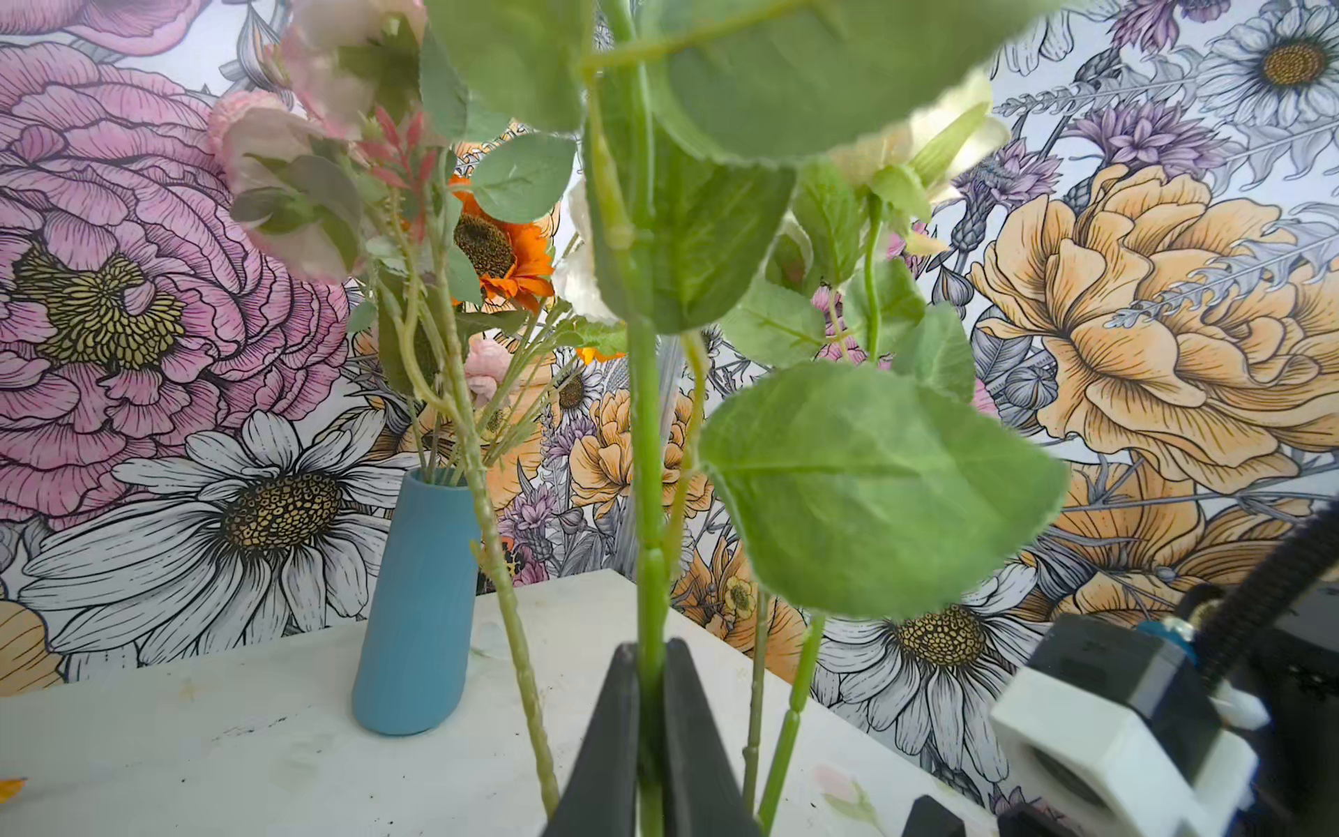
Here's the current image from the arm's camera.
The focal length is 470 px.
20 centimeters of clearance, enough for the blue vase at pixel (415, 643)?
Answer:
Yes
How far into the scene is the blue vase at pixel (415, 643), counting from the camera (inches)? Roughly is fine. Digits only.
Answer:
16
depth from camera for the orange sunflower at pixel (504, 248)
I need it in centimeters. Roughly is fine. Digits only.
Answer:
31
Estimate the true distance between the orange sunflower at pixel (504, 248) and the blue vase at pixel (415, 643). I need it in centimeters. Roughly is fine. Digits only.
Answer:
33
